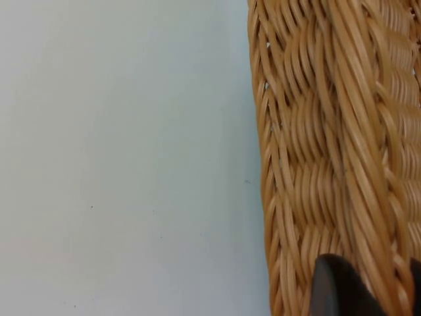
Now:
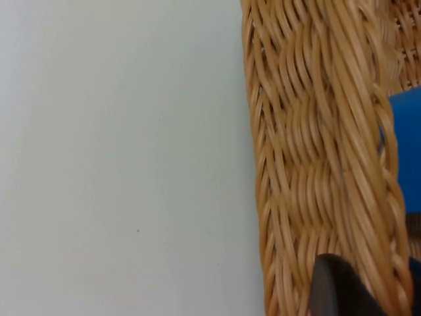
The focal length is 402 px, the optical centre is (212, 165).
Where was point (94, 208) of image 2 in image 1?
[56, 188]
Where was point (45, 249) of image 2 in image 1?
[14, 220]
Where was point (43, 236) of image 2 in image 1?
[12, 209]
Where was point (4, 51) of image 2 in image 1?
out of view
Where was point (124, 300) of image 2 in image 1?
[82, 264]
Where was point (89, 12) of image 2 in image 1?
[52, 25]
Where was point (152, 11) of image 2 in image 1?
[107, 25]
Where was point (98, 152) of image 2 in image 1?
[60, 142]
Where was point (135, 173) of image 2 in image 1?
[91, 160]
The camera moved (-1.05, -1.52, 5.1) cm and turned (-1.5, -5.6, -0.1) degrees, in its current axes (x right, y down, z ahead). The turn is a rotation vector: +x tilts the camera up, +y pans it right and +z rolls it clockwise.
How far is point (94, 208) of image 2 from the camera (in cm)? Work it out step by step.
In image 1: (56, 188)
Lens distortion: small
Corrected for the turn = (56, 188) rotated by (1.5, 5.6, 0.1) degrees = (100, 177)
Shift in y = 177 - 208 = -31 px
Pixels from centre = 177 - 165 = 12 px
Depth = (focal length × move down - pixels from centre × move ahead) / shift = (402 × (-1.52) - 12 × 5.1) / (-31) = (-611.04 - 61.2) / (-31) = -672.24 / (-31) = 21.7 cm
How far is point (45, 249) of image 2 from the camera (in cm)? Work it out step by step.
In image 1: (14, 220)
Lens distortion: small
Corrected for the turn = (14, 220) rotated by (1.5, 5.6, 0.1) degrees = (61, 207)
Shift in y = 207 - 249 = -42 px
Pixels from centre = 207 - 165 = 42 px
Depth = (focal length × move down - pixels from centre × move ahead) / shift = (402 × (-1.52) - 42 × 5.1) / (-42) = (-611.04 - 214.2) / (-42) = -825.24 / (-42) = 19.6 cm
